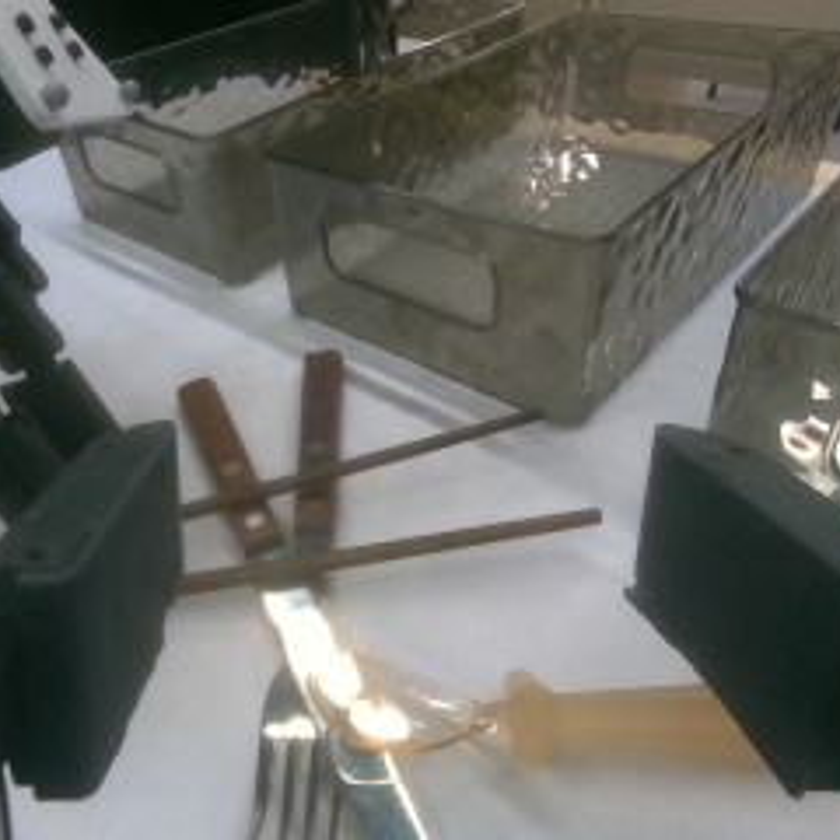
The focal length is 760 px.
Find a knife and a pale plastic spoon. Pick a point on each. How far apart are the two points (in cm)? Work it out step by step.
Knife: at (372, 782), depth: about 18.6 cm
Pale plastic spoon: at (400, 715), depth: about 19.8 cm
Gap in the image plane: about 1.4 cm
Depth gap = 19.8 - 18.6 = 1.2 cm
Distance = sqrt(gap in the image plane^2 + depth gap^2) = sqrt(1.4^2 + 1.2^2) = 1.8 cm
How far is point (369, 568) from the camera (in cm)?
23.8
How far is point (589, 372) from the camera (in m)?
0.27
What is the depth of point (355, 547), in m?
0.23
